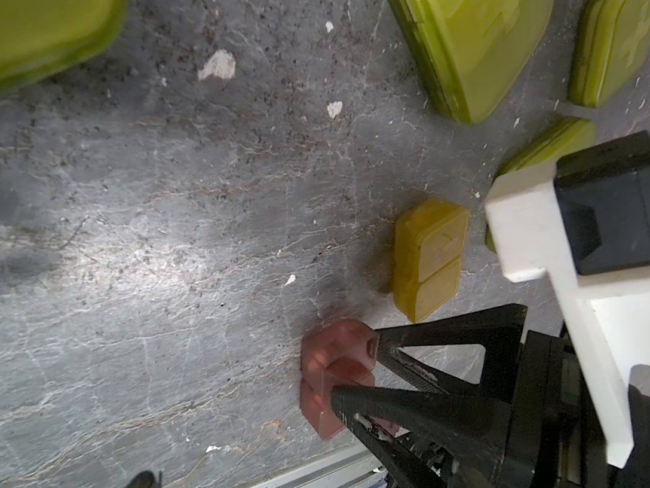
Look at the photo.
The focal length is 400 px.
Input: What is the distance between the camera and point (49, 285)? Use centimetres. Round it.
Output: The camera is 12 centimetres from point (49, 285).
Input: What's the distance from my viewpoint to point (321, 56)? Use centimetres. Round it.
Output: Looks like 15 centimetres.
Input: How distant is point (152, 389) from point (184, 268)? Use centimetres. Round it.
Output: That's roughly 5 centimetres.
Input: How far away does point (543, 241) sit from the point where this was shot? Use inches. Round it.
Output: 5 inches or so.
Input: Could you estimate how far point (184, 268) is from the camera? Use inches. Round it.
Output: Maybe 6 inches.
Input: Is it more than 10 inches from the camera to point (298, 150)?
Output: No.
